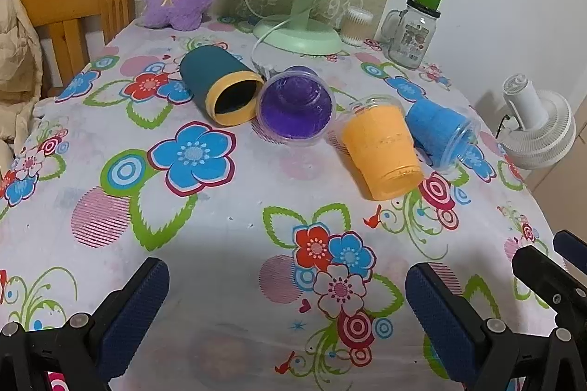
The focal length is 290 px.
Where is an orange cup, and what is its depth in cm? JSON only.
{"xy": [382, 152], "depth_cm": 24.0}
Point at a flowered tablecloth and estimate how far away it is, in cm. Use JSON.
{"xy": [236, 226], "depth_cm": 22.0}
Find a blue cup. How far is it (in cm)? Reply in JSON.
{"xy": [442, 131], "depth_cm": 28.5}
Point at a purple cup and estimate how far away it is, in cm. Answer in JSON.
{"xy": [297, 103], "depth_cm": 34.0}
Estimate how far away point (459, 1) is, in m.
0.519
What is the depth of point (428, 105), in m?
0.313
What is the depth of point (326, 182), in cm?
26.9
